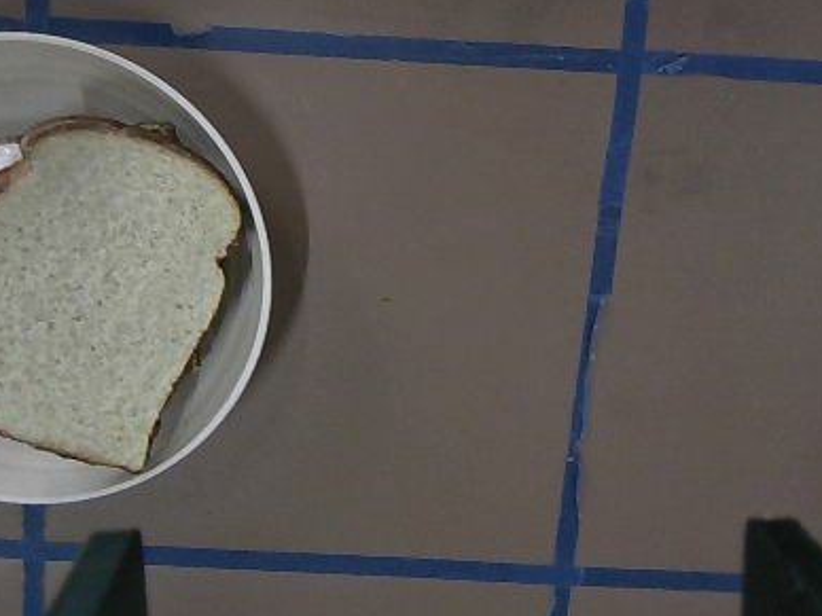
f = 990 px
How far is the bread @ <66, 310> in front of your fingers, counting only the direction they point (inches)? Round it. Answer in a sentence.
To be level with the bread @ <66, 310>, the gripper must still advance 9 inches.
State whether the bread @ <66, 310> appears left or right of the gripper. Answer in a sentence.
Aligning the TCP with the bread @ <66, 310> requires a shift to the left.
